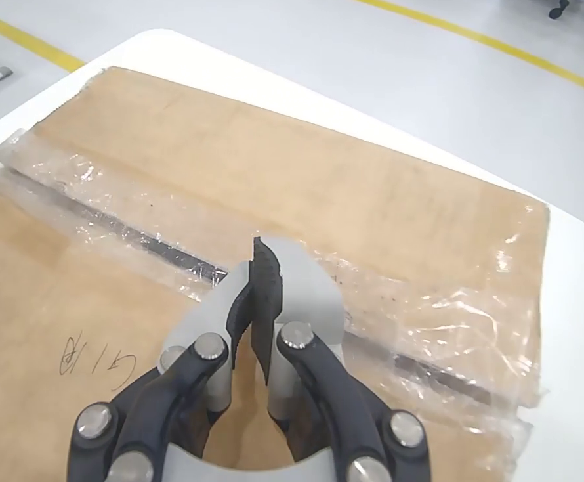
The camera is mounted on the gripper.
Estimate the true distance between point 37,307 and point 265,233.
A: 9 inches
B: 5 inches
B
From this vantage point, how far off is point 37,307?
A: 5 inches
B: 8 inches
C: 12 inches
A
Point 425,240 — depth? Answer in inches. Roughly is fine.
6 inches
